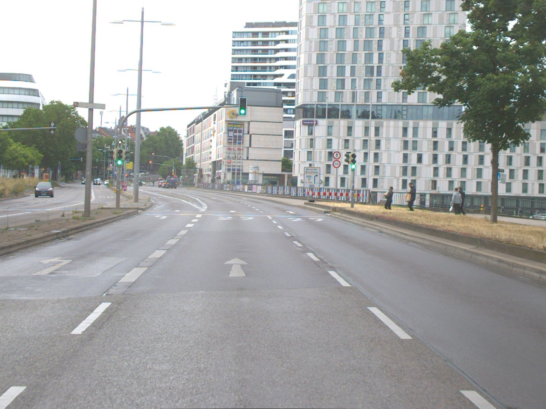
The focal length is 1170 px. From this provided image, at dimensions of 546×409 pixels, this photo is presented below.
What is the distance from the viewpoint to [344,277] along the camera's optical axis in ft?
64.2

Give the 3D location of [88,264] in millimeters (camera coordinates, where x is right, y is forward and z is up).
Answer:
(-3356, 21277, -1095)

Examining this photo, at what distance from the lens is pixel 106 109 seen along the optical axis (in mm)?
44329

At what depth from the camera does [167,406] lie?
26.6 ft

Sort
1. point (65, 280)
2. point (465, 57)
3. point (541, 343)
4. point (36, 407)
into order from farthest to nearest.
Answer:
point (465, 57), point (65, 280), point (541, 343), point (36, 407)

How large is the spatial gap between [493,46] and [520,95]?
2.12m

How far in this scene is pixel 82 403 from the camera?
820 centimetres

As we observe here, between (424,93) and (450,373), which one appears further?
(424,93)

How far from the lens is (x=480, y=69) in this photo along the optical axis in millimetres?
42401

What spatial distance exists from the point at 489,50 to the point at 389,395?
35206mm

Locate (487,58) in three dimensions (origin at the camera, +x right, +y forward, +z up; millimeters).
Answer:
(7809, 42778, 5312)

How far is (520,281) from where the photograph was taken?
19.7 metres

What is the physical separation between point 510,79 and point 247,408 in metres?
34.1

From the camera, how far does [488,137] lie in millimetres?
42968

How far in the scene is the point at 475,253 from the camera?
2536 cm

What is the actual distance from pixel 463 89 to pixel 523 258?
21359 mm

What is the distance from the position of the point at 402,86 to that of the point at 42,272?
27398 mm

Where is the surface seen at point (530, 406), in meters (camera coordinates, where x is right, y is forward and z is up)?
(1.82, 8.31, -1.42)

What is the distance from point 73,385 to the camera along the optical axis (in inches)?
357

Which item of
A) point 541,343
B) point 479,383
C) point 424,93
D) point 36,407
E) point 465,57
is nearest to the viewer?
point 36,407

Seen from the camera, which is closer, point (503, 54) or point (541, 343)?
point (541, 343)

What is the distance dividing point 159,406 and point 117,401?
0.36 metres

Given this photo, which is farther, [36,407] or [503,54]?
[503,54]
